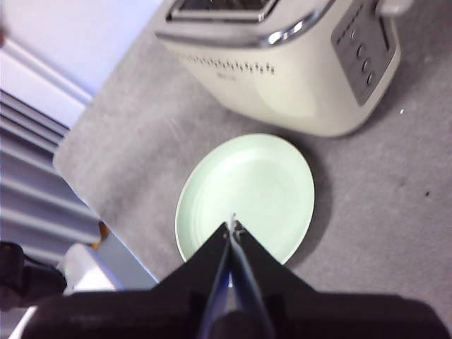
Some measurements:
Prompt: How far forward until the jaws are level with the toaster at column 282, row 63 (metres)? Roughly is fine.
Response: around 0.20 m

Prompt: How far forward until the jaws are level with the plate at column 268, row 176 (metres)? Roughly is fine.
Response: around 0.28 m

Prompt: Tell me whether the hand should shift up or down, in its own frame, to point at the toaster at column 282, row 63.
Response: up

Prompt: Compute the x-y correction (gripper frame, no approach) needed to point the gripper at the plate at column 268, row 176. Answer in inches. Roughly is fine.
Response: right by 2 in, then down by 4 in

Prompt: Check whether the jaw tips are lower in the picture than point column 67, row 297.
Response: no

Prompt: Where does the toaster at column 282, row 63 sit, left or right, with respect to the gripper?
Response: right

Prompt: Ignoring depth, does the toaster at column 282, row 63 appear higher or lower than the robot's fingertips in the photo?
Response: higher

